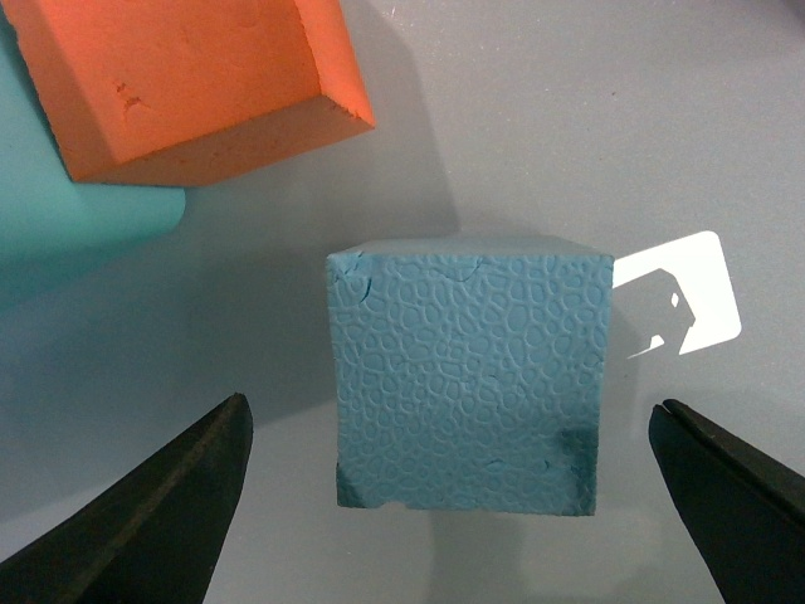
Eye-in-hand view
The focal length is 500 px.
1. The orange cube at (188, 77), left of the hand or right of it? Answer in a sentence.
To reach the orange cube at (188, 77), the hand has to go left.
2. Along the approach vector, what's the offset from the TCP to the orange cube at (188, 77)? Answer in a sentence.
Counting only the direction the gripper points, the orange cube at (188, 77) is ahead of the jaw tips by 0.038 meters.
